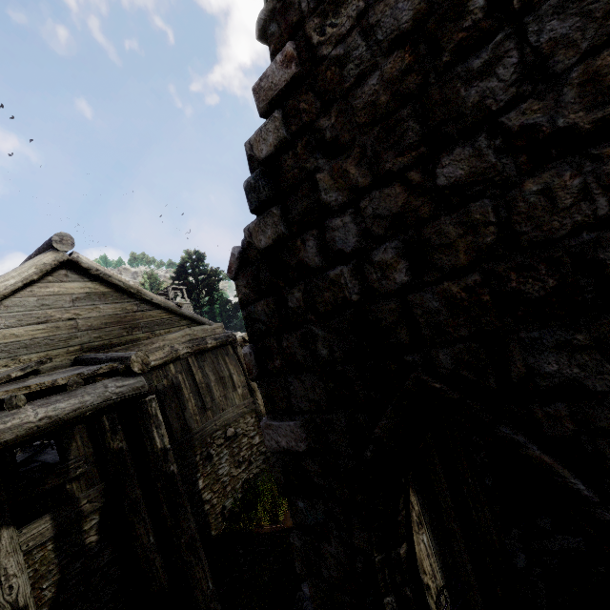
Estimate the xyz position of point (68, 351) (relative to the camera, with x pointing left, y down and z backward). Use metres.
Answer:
(5.45, 1.06, -7.02)

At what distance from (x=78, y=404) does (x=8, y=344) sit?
2.79 meters

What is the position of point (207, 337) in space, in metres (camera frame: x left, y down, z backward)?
(3.25, 1.09, -10.16)

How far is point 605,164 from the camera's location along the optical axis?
1.51 meters

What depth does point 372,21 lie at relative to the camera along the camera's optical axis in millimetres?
2248

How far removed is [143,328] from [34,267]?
2797 mm

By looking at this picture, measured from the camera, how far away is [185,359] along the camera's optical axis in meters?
9.26

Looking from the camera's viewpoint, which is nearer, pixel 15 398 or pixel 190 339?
pixel 15 398

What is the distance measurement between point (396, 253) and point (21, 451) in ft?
45.8

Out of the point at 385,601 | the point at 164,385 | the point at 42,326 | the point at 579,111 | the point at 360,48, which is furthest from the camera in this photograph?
the point at 164,385

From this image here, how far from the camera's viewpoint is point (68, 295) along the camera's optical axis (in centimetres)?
720

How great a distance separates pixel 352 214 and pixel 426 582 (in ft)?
10.5

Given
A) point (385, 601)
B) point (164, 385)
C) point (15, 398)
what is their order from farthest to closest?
point (164, 385)
point (15, 398)
point (385, 601)

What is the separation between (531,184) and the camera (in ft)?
5.60

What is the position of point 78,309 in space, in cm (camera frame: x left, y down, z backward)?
(544, 10, -734)

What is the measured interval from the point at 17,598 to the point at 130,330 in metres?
5.26

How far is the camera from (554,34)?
160cm

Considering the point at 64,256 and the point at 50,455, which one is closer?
the point at 64,256

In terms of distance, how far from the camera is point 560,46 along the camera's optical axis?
1.58m

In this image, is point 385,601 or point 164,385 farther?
point 164,385

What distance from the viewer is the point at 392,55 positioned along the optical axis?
7.12ft

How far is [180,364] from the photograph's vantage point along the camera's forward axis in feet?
29.8

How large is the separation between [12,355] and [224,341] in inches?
214
